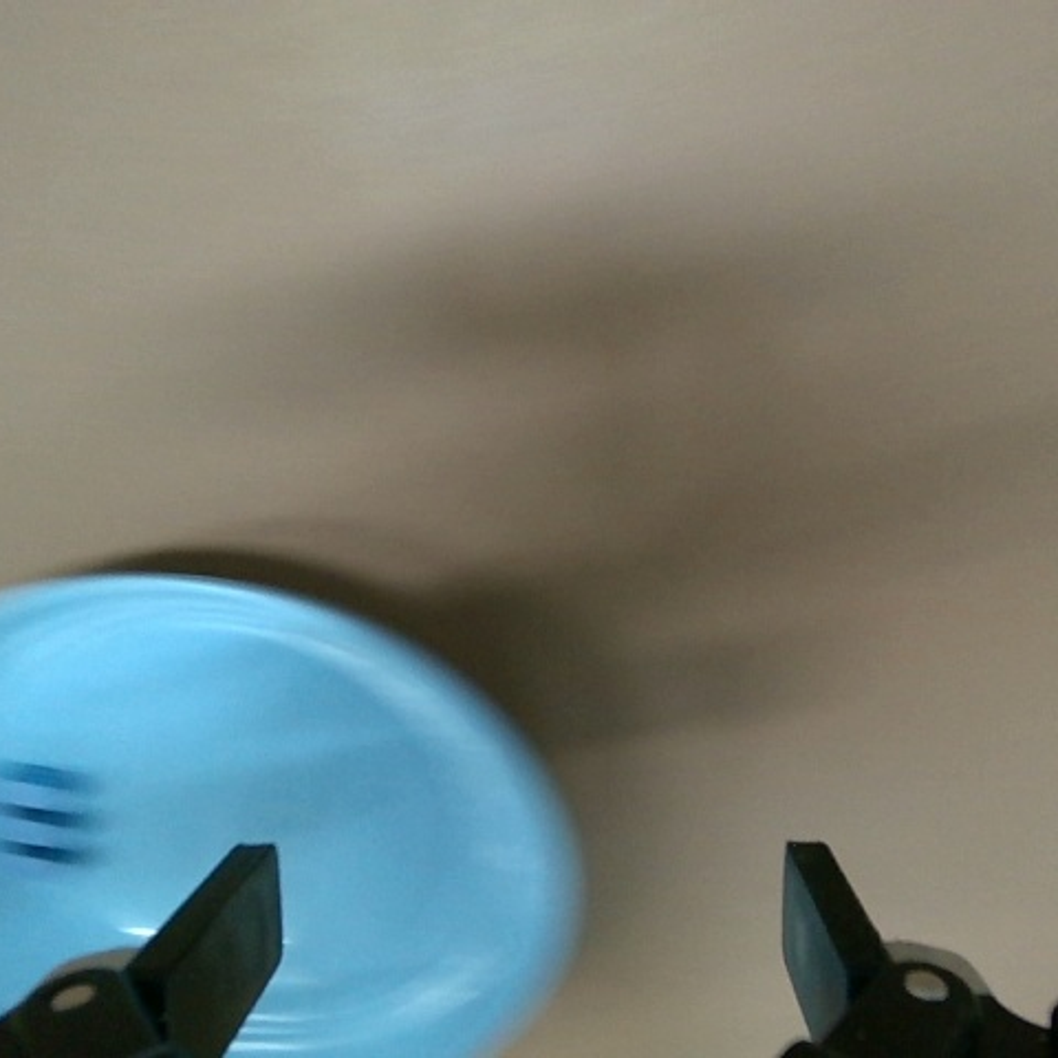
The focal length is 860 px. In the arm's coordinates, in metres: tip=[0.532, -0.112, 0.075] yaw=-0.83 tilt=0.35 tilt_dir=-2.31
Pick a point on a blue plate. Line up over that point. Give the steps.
Blue plate: at (89, 732)
Spot straight below the gripper: (540, 637)
Error right in the picture ≈ -0.128 m
Error up in the picture ≈ -0.021 m
Picture right, in the arm's axes = (cos(yaw), sin(yaw)) = (cos(-0.83), sin(-0.83)) = (0.675, -0.738)
Picture up, in the arm's axes = (-sin(yaw), cos(yaw)) = (0.738, 0.675)
Move = error right · picture right + error up · picture up = -0.128 · (0.675, -0.738) + (-0.021) · (0.738, 0.675) = (-0.102, 0.080) m
Goal = tip + move = (0.532, -0.112) + (-0.102, 0.080) = (0.430, -0.032) m
Length of the move = √((-0.102)² + 0.080²) = 0.130 m
Lined up already (within 0.02 m)? 0.130 ≥ 0.02, so no
